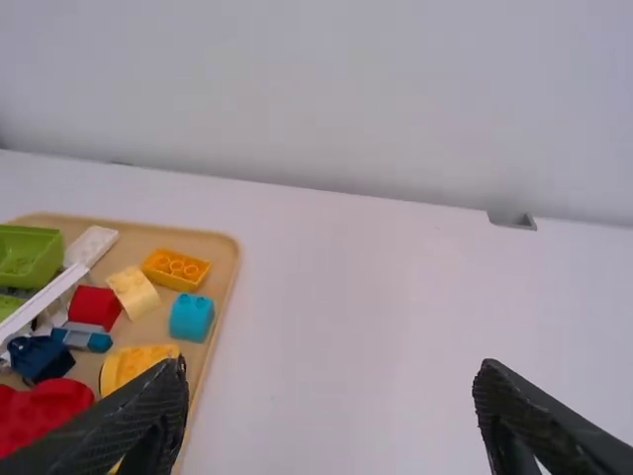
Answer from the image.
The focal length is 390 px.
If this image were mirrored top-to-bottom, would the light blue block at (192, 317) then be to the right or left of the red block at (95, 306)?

Right.

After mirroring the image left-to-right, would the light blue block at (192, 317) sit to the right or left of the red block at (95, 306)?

Left.

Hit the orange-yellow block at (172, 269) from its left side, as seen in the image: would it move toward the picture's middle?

Yes.

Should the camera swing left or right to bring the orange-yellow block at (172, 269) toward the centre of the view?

Left.

